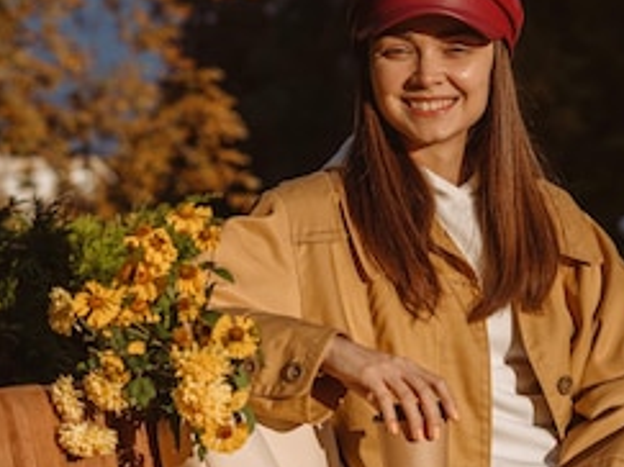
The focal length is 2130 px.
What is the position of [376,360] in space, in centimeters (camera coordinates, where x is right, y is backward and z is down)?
(11, -357, 21)

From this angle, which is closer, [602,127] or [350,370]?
[350,370]

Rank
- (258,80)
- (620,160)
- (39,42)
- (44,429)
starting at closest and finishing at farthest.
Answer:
(44,429) → (39,42) → (620,160) → (258,80)

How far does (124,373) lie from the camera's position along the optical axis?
139 inches

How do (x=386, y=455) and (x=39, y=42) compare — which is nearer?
(x=386, y=455)

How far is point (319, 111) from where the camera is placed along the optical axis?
4048 cm

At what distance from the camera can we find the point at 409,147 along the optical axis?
13.5 feet

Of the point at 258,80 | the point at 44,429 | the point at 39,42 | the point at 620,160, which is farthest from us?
the point at 258,80

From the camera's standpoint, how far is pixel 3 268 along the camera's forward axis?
5.04 m

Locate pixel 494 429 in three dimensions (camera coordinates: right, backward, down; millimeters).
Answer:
(341, -4019, 369)

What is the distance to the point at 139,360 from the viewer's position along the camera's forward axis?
355 centimetres

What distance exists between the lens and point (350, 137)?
4159 millimetres

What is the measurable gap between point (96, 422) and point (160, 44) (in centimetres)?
1511

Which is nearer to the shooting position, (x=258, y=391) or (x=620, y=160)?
(x=258, y=391)

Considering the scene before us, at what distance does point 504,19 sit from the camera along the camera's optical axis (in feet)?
13.3

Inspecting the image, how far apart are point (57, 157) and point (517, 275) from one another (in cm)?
1454

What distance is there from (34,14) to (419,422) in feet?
50.4

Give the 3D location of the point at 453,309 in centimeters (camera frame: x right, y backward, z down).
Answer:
(26, -396, 14)

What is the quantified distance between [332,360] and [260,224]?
0.39m

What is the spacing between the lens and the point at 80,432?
11.6ft

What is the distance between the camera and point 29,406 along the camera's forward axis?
3.48 meters

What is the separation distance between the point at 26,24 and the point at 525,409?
14.9 meters

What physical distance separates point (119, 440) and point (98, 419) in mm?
123
